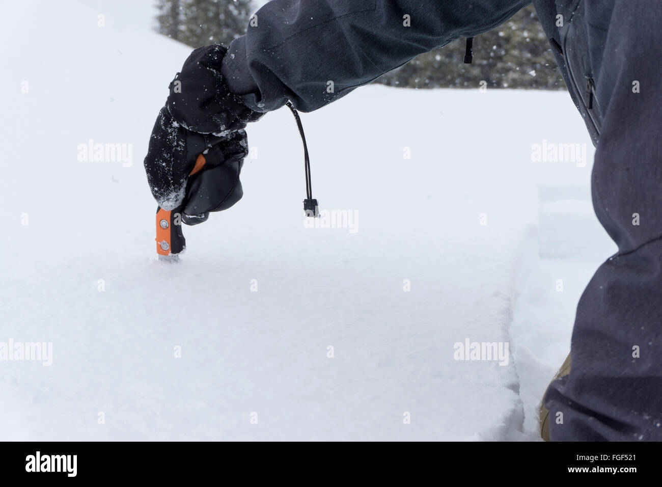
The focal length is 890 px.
the black glove @ (196, 135) how wide Close to 0.4 ft.
Please tell me the depth of the black glove @ (196, 135) as seen from the camera. The camera is 4.2 ft from the black glove @ (196, 135).
